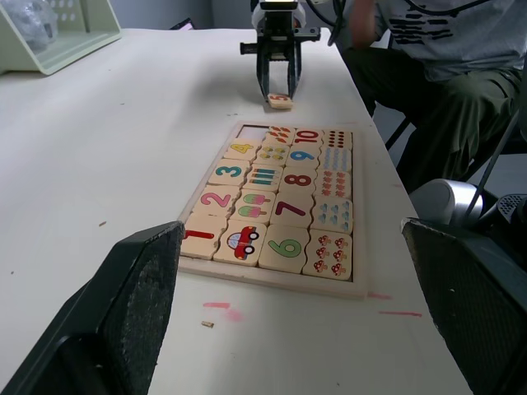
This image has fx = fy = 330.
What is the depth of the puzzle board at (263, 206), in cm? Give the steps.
True size ≈ 12.9 cm
Endpoints: (188, 202), (363, 213)
Size in pixels = √((363 - 188)² + (213 - 202)²) = 175 px
Distance from the camera = focal length × true size / size in pixels = 330 × 12.9 / 175 = 24.3 cm
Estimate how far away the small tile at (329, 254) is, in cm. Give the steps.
True size ≈ 2.8 cm
Endpoints: (305, 251), (351, 258)
Size in pixels = √((351 - 305)² + (258 - 251)²) = 47 px
Distance from the camera = focal length × true size / size in pixels = 330 × 2.8 / 47 = 19.7 cm
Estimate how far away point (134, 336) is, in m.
0.066
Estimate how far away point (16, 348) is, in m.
0.159
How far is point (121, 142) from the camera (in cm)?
32.5
